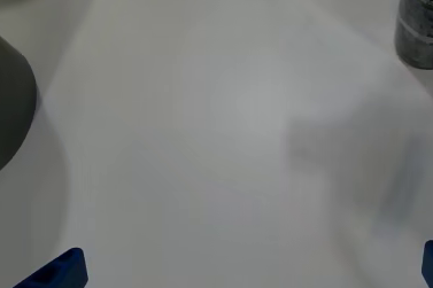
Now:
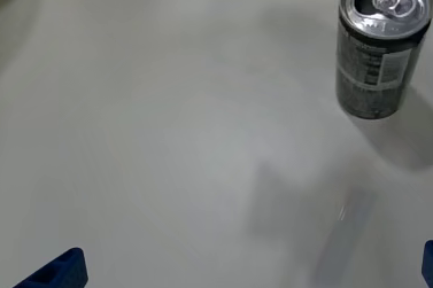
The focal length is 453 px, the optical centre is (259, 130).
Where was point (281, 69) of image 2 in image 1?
[339, 23]
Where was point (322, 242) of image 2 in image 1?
[385, 187]
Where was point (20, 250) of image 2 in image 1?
[110, 200]
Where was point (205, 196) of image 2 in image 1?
[273, 148]
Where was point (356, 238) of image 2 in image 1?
[417, 182]
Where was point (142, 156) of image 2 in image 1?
[212, 112]
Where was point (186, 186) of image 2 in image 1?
[255, 139]
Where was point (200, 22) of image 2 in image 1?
out of view
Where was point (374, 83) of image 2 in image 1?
out of view
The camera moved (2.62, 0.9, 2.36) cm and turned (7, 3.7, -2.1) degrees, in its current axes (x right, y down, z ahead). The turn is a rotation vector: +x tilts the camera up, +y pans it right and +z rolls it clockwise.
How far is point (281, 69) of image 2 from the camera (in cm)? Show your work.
Same point in image 1: (339, 23)
Lens distortion: small
Corrected for the turn = (339, 23) rotated by (-7, -3.7, 2.1) degrees = (311, 83)
Disparity in x = 311 − 281 = 30 px
Pixels from centre = 311 − 259 = 52 px
Depth = (focal length × move right − pixels from centre × move ahead) / disparity = (453 × 2.62 − 52 × 2.36) / 30 = (1186.86 − 122.72) / 30 = 1064.14 / 30 = 35.5 cm
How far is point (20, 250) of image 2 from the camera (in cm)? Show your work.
Same point in image 1: (110, 200)
Lens distortion: small
Corrected for the turn = (110, 200) rotated by (-7, -3.7, 2.1) degrees = (69, 254)
Disparity in x = 69 − 20 = 49 px
Pixels from centre = 69 − 259 = -190 px
Depth = (focal length × move right − pixels from centre × move ahead) / disparity = (453 × 2.62 − (-190) × 2.36) / 49 = (1186.86 − (-448.4)) / 49 = 1635.26 / 49 = 33.4 cm
